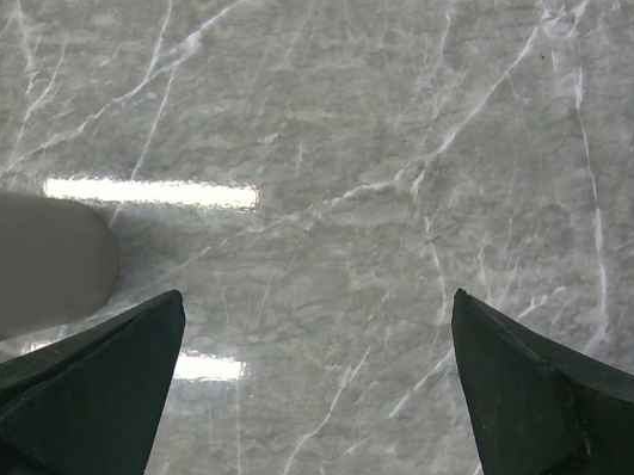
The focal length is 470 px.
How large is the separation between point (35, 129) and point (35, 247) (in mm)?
155

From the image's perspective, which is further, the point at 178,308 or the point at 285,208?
the point at 285,208

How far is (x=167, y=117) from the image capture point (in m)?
0.389

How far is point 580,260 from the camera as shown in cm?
35.5

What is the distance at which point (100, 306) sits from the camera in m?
0.387

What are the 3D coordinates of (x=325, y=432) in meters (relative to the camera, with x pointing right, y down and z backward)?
(0.007, 0.156, -0.371)

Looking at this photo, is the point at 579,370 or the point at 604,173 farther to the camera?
the point at 604,173

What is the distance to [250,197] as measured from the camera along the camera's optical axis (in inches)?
15.00

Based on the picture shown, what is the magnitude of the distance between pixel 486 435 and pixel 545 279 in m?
0.280

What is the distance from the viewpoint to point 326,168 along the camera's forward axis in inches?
14.78

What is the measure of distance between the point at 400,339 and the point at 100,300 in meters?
0.242

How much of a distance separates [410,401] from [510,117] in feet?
0.775

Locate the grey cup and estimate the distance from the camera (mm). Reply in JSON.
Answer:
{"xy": [24, 260], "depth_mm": 286}

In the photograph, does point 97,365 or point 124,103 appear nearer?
point 97,365

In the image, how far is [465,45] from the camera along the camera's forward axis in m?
0.367

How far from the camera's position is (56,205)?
0.353 metres

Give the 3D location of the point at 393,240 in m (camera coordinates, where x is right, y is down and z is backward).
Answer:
(0.060, 0.002, -0.369)

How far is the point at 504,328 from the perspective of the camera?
0.107m
